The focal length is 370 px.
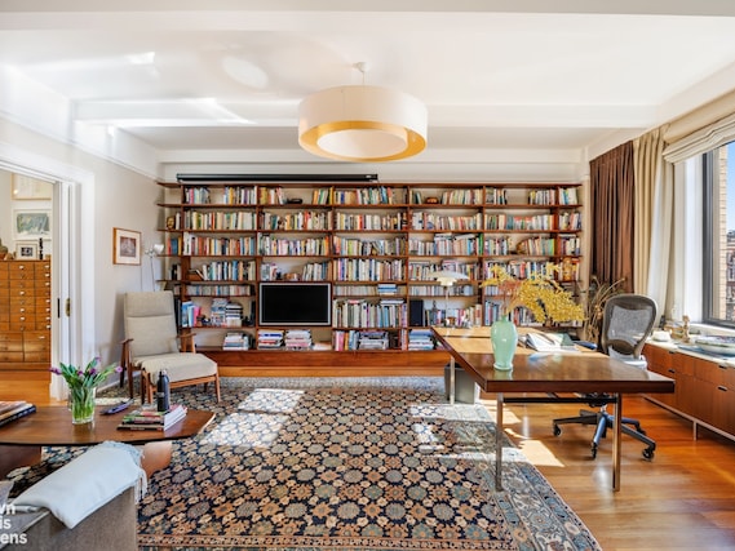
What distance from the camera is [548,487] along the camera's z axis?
80.8 inches

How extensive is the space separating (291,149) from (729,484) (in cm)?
492

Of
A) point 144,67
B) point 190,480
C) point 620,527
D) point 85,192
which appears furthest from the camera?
point 85,192

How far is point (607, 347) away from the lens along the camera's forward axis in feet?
9.51

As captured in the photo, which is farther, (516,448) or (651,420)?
(651,420)

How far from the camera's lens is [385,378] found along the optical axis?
416cm

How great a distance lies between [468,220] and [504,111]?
151 centimetres

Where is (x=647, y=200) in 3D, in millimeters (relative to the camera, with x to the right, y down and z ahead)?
(2730, -729, 3500)

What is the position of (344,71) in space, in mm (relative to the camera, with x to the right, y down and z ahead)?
(-172, -1554, 2835)

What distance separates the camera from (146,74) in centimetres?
299

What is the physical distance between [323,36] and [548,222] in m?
3.51

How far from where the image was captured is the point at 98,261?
3874 mm

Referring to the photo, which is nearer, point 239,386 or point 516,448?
point 516,448

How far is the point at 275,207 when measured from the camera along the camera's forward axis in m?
4.76

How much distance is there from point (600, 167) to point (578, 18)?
279 centimetres

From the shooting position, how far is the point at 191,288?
492cm

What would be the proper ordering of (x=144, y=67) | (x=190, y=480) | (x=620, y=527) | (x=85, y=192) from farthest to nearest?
(x=85, y=192)
(x=144, y=67)
(x=190, y=480)
(x=620, y=527)

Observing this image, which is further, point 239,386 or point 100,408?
point 239,386

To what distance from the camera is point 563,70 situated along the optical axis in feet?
9.11

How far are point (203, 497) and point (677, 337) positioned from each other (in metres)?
3.87

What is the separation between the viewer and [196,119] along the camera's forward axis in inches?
138

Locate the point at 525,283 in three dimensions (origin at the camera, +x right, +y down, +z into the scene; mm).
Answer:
(987, 48, 2279)

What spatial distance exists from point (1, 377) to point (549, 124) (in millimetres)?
6478
